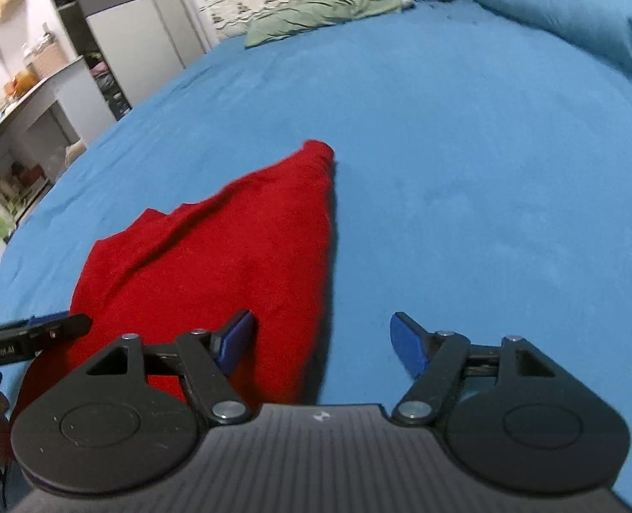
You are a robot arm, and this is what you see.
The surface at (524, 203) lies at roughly 6.8 inches from the camera.
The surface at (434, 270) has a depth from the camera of 6.4 inches.
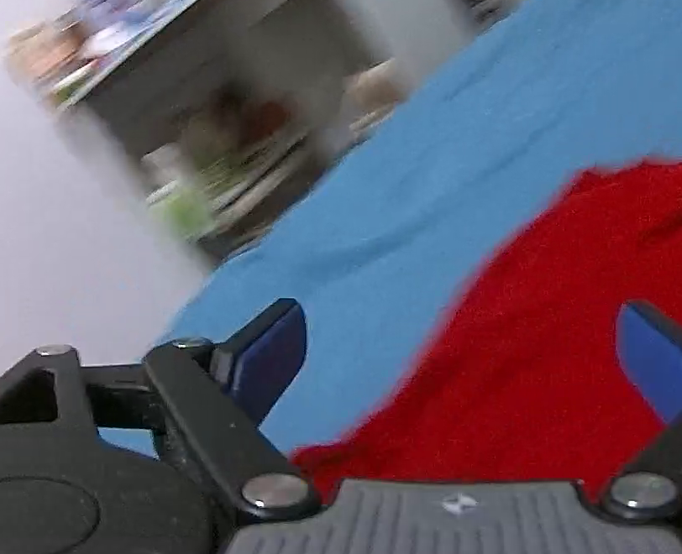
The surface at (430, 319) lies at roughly 14.5 inches from the camera.
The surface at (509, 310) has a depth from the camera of 12.0 inches.
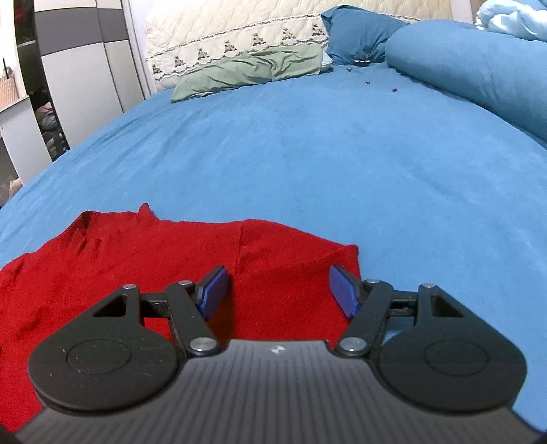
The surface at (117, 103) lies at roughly 45.2 inches from the camera.
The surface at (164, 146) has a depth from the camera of 16.6 inches.
